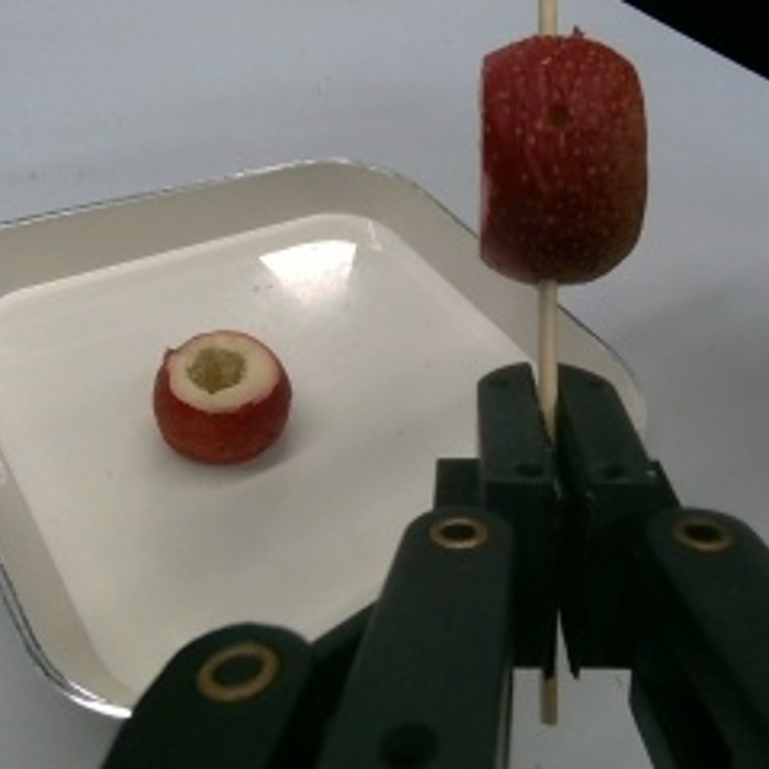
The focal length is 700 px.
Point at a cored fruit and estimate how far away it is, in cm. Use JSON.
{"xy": [225, 392], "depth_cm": 15.7}
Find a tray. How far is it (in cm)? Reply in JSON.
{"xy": [155, 549], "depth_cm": 14.9}
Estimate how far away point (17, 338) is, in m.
0.18
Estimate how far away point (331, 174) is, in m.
0.24
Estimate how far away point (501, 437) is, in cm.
8.6
